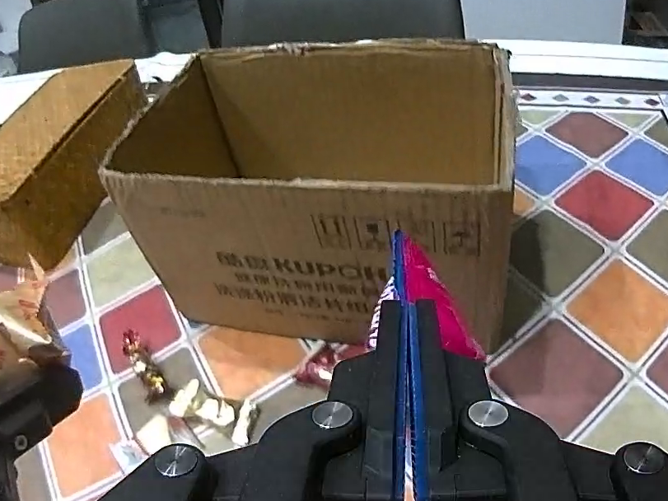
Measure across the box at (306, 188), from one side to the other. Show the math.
Actual size ≈ 19.9 cm
Edge pixels: (299, 335), (314, 45)
Size in the image = sqrt((314 - 299)^2 + (335 - 45)^2) = 290 px
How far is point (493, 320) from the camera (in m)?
0.28
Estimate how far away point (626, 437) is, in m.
0.26
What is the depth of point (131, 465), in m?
0.25
